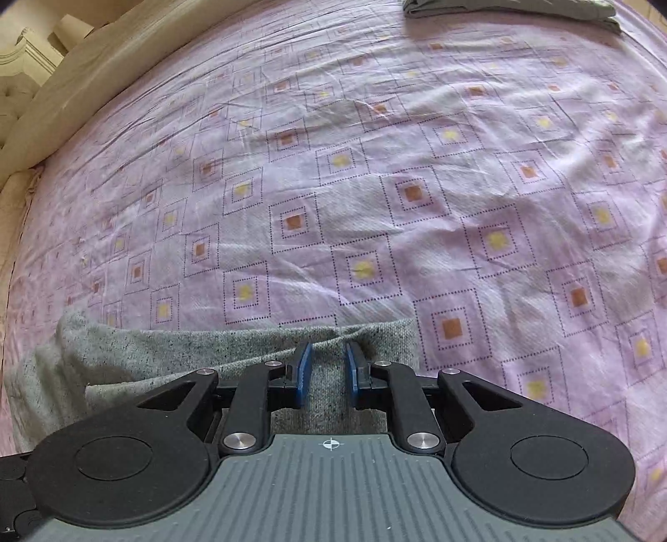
Going straight from the pants seen at (208, 355) to pixel (521, 277) covers 20 cm.
Depth-wise, of pixel (190, 402) and pixel (588, 347), the nearer is pixel (190, 402).
The vector from pixel (588, 347) to pixel (215, 357) has a length of 23 cm.
The camera is separated from pixel (338, 372) by 14 cm.
In this photo, of the pants seen at (208, 355) and pixel (521, 277), the more distant one is the pants seen at (208, 355).
Seen from the camera, pixel (288, 281) lies at a depth of 20 cm.
